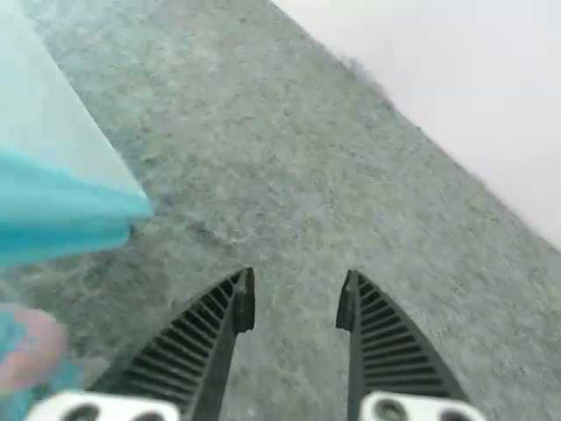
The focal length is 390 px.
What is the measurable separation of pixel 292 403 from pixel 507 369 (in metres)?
0.162

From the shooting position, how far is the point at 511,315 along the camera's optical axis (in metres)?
0.300

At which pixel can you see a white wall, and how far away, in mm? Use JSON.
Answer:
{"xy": [456, 88], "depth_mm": 337}

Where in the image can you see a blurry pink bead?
(26, 352)

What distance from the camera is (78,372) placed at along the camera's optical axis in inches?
7.32

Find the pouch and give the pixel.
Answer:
(53, 175)

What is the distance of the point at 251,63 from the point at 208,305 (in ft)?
0.867

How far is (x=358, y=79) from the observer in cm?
37.2

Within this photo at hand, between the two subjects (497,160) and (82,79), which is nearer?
(82,79)

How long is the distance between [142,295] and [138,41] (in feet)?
0.641

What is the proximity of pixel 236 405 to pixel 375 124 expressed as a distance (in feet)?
0.824

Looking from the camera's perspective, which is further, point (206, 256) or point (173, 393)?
point (206, 256)

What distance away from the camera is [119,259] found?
217mm

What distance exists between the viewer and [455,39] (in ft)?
1.037

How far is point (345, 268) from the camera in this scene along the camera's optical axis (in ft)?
0.876

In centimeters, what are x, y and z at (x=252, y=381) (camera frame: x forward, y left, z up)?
(21.2, 1.9, -9.1)

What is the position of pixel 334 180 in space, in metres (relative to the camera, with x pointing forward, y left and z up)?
(0.301, -0.034, 0.024)

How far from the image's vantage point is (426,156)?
0.354 metres

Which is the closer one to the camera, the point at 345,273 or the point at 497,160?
the point at 345,273

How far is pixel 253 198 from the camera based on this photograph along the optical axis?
267 millimetres
